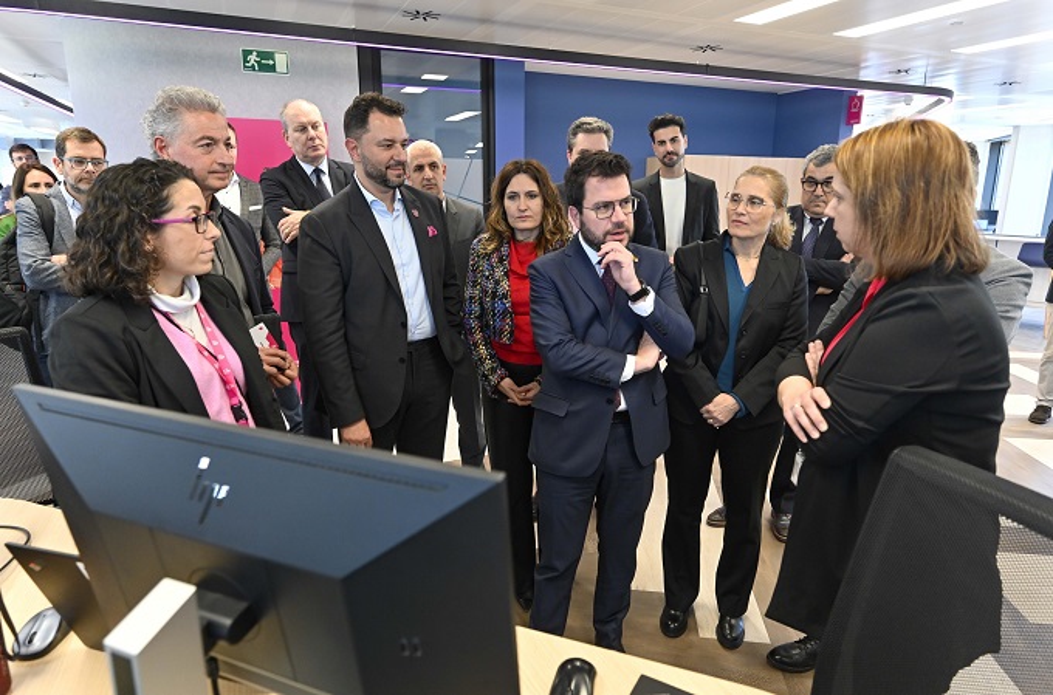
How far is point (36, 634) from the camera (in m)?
1.062
